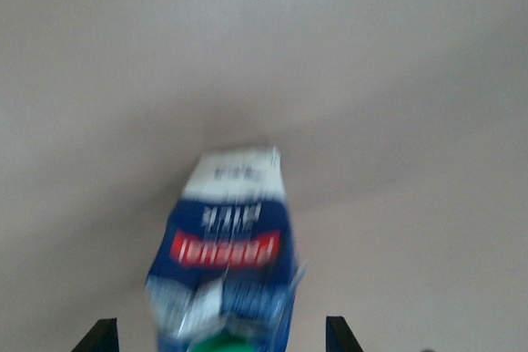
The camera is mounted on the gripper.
**How far sideways must you move the gripper to be aligned with the milk located at (224, 285) (cm)?**
Close to 0.2 cm to the right.

**On the wrist camera, does the arm need to shift up or down to be pointed dead at the milk located at (224, 285)?**
Up in the wrist-cam view.

